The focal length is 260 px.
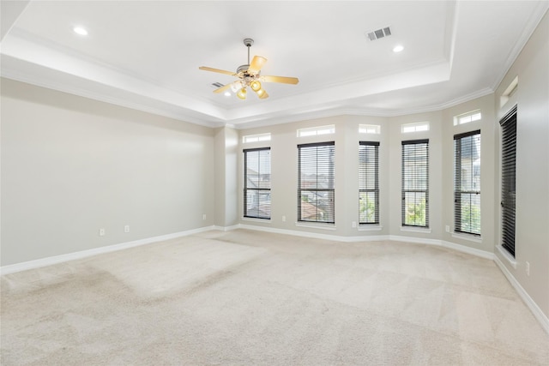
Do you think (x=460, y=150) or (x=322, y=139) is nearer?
(x=460, y=150)

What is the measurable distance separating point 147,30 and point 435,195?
5.51 metres

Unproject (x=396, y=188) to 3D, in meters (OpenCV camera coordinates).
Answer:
(2.58, 0.11, 5.59)

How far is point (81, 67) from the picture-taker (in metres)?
3.84

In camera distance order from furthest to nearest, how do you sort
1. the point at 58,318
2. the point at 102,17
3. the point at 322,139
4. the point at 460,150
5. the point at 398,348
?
the point at 322,139, the point at 460,150, the point at 102,17, the point at 58,318, the point at 398,348

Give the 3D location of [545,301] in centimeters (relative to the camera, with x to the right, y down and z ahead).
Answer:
(235, 102, 229)

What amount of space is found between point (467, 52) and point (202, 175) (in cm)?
552

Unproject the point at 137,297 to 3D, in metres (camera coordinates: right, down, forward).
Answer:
(-1.51, 1.26, 2.92)

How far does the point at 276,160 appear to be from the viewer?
6.49 m

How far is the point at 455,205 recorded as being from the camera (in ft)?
16.1

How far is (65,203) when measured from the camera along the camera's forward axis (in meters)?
4.22

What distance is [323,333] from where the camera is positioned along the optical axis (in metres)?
2.21

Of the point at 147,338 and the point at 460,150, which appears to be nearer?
the point at 147,338

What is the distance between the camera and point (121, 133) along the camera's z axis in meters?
4.96

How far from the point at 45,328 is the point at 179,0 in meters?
3.27

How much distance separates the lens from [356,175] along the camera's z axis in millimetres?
5582

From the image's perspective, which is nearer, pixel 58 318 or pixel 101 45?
pixel 58 318

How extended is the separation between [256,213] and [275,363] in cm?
513

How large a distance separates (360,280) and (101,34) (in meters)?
4.44

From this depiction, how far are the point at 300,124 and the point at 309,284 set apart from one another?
12.7 feet

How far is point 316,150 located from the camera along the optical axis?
19.7ft

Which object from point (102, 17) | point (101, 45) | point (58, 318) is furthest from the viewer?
point (101, 45)

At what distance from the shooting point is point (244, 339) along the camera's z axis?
2145 mm
